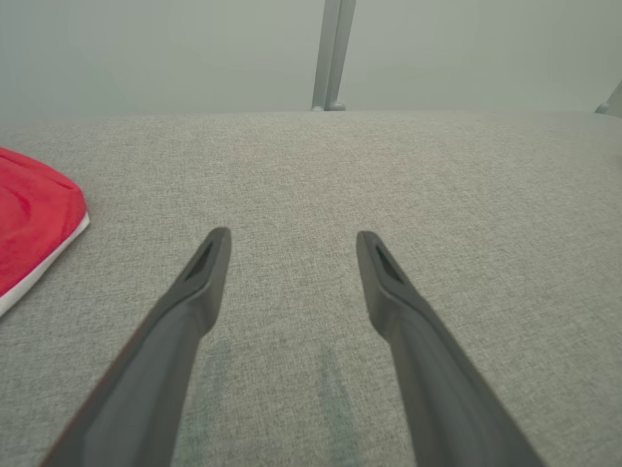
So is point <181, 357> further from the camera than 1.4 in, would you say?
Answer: yes
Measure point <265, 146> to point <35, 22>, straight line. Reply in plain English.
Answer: They're about 18.1 in apart.
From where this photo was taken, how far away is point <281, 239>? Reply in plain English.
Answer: That's 7.2 in.
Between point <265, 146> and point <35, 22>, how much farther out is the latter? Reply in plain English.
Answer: Around 5.7 in, I think.
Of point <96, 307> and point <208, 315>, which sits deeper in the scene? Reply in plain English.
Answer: The farther one is point <96, 307>.
